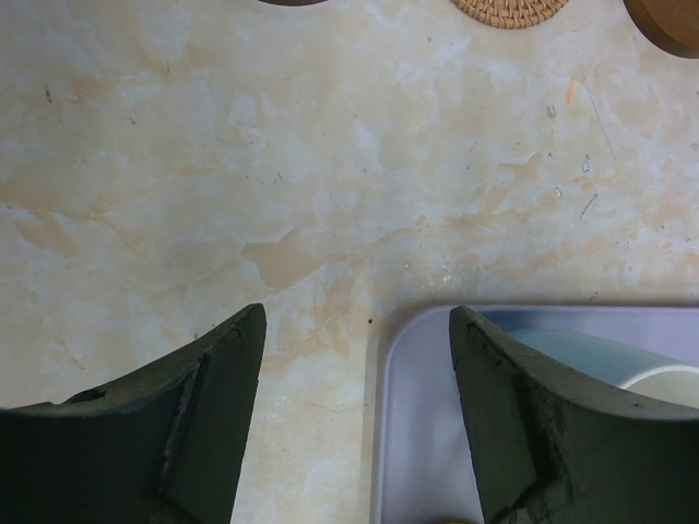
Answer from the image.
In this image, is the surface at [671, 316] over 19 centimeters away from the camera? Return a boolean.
True
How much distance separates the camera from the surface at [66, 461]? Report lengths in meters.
0.052 meters
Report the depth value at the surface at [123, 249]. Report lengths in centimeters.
21.1 centimeters
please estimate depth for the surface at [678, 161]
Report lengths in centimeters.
26.6 centimeters
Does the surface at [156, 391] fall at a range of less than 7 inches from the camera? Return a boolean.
True
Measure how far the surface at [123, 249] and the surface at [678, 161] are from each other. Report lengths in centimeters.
32.9 centimeters
